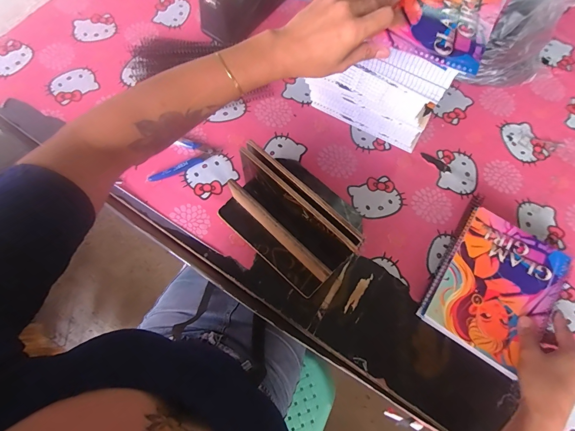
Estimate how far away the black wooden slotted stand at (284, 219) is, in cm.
44.7
